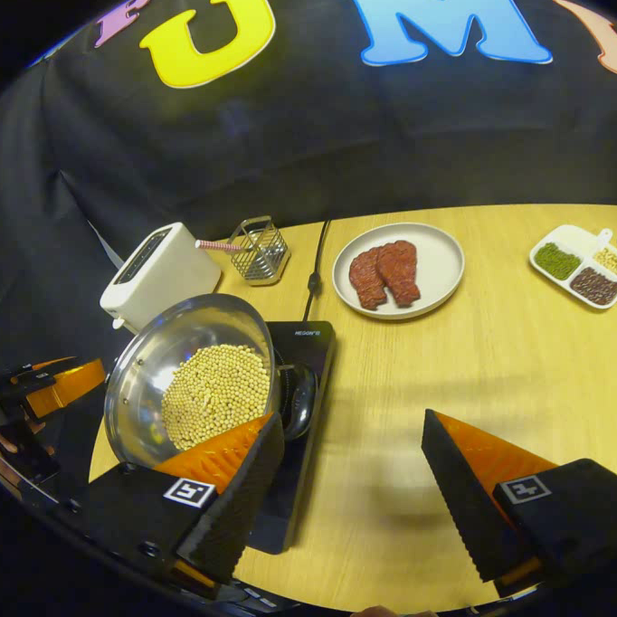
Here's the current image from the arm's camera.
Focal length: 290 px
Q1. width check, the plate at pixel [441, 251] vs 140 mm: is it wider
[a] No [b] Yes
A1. b

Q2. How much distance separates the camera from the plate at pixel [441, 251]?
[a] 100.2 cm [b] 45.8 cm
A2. b

